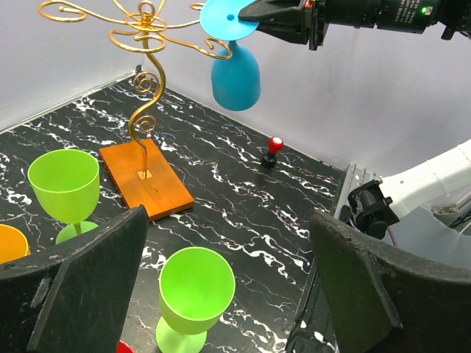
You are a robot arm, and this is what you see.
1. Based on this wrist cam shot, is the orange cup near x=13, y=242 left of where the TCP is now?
yep
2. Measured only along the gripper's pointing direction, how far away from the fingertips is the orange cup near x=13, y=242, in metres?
0.065
